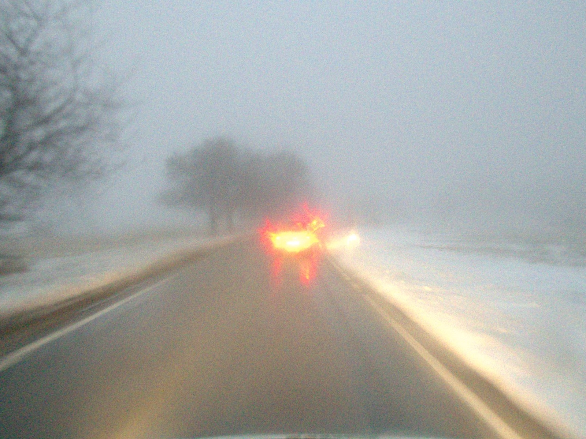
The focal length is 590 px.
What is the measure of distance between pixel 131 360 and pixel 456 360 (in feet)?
11.6

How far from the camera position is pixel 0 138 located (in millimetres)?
13211

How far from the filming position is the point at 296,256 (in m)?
23.8

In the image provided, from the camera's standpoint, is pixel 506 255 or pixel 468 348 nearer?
pixel 468 348

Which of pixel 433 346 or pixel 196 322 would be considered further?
pixel 196 322

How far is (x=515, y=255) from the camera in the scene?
24202 mm

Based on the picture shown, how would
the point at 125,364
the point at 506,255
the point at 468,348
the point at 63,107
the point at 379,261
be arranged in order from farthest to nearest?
the point at 506,255 > the point at 379,261 > the point at 63,107 > the point at 468,348 > the point at 125,364

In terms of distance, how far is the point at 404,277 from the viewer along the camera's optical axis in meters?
14.7

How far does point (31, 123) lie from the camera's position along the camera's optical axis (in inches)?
542

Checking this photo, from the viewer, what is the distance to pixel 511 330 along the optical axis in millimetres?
8015

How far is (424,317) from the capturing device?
9.00 metres

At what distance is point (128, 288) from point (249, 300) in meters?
3.39

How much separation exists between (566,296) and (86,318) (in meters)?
9.31

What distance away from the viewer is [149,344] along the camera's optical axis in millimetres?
7014

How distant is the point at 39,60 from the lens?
41.0 feet

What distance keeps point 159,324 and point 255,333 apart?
1405 millimetres

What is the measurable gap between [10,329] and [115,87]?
317 inches

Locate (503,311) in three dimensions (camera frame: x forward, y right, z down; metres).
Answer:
(9.60, 3.44, 1.43)

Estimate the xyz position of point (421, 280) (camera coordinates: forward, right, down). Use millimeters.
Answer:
(14089, 3075, 1376)

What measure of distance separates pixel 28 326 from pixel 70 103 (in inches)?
229

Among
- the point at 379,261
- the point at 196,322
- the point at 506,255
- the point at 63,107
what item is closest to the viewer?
the point at 196,322

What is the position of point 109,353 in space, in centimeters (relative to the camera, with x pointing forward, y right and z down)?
(662, -204, 143)
